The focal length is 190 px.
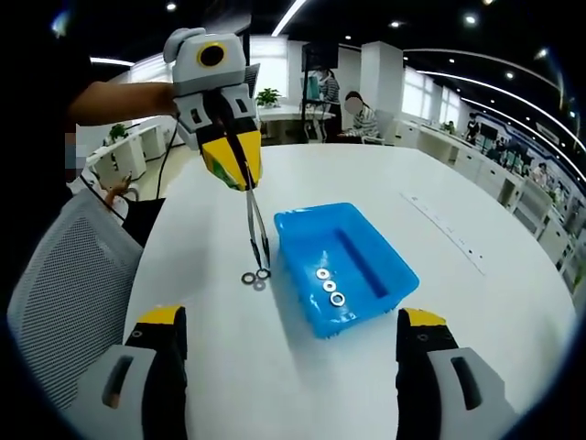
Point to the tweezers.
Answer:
(251,222)

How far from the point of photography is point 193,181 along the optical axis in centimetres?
46.7

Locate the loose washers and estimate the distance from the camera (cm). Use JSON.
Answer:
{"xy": [252, 278], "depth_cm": 24.0}

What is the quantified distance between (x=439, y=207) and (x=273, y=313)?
46.8 cm

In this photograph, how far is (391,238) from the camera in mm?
306

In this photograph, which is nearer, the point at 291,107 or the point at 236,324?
the point at 236,324

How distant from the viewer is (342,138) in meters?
2.021

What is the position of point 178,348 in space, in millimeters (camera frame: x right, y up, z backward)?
(-55, -58, -65)

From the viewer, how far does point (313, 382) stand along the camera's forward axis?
0.138 m

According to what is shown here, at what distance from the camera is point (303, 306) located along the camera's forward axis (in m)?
0.208

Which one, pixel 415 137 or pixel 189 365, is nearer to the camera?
pixel 189 365

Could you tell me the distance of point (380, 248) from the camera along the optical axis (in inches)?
9.02

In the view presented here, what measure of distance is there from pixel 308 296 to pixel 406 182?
0.503m

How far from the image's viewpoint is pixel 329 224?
30.0 centimetres

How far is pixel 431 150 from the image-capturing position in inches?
94.35

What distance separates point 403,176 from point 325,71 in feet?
5.630

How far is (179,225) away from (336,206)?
11.19 inches

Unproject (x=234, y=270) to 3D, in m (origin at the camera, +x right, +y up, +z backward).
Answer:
(-0.081, -0.063, -0.248)

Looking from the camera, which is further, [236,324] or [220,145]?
[236,324]

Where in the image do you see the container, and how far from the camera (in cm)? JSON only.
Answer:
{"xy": [366, 244], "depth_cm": 25.6}
